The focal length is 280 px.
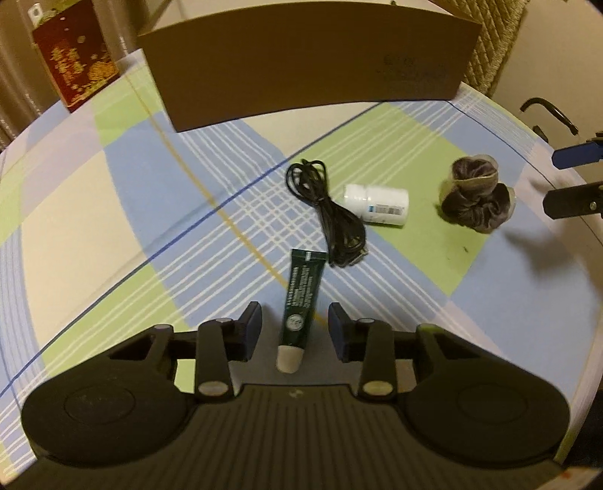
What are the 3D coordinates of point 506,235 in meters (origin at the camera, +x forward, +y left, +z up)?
(0.199, -0.184, 0.005)

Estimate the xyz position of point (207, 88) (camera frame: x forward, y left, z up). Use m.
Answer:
(0.220, 0.083, 0.140)

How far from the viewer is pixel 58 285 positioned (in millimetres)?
183

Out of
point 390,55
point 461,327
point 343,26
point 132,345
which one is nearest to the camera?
point 132,345

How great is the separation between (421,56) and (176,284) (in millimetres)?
311

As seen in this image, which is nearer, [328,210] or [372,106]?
[328,210]

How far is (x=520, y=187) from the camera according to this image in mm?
224

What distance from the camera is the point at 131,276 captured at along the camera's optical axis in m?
0.19

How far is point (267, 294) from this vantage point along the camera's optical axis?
0.18m

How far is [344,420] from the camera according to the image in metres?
0.05

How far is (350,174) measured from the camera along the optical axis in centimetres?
23.0

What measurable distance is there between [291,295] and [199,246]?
8.4cm

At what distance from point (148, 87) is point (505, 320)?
481 mm

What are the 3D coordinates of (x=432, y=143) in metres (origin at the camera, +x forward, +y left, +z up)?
(0.250, -0.137, 0.100)

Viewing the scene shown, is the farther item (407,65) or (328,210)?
(407,65)

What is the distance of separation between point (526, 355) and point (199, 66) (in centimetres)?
35.9

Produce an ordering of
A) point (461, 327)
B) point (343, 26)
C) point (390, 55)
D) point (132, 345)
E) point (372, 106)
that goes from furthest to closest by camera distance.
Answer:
point (372, 106)
point (390, 55)
point (343, 26)
point (461, 327)
point (132, 345)

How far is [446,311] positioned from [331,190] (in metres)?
0.13

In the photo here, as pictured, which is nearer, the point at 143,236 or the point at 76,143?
the point at 143,236

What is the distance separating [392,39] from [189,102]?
201 mm

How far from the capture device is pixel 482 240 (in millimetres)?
197

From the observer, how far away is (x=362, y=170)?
0.761 feet

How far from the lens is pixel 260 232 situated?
20.6 centimetres
